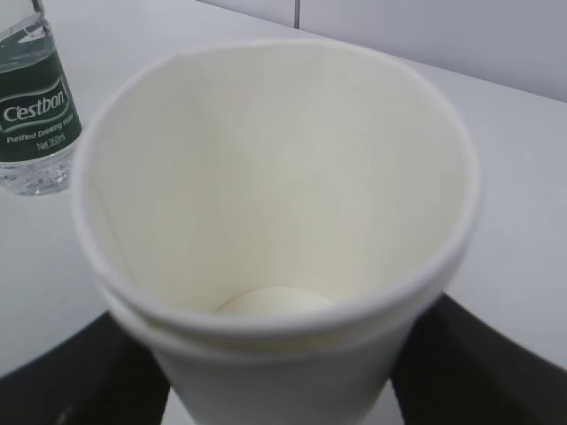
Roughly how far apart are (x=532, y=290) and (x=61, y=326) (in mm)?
235

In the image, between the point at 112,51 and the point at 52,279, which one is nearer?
the point at 52,279

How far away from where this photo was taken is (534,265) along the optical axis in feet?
0.789

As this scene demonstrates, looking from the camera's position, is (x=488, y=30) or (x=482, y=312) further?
(x=488, y=30)

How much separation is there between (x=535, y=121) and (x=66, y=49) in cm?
45.6

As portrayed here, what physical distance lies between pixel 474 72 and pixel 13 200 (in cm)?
41.2

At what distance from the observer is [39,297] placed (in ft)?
0.719

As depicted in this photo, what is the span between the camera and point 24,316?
0.210 m

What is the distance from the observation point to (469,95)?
1.299ft

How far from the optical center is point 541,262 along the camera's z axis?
9.54 inches

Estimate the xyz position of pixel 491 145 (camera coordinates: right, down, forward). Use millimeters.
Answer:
(156, -39, 333)

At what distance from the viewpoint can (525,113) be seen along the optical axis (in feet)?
1.217

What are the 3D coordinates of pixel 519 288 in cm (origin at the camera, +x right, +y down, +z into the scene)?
(12.2, 4.8, 22.8)

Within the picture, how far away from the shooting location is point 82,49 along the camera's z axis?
0.462 meters

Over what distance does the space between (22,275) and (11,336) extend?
38 millimetres

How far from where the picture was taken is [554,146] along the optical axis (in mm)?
333

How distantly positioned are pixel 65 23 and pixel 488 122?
0.481m

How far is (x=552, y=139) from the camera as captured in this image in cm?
34.0

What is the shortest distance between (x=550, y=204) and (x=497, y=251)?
0.065m

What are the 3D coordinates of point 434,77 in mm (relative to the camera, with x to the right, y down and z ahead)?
(144, -115, 424)
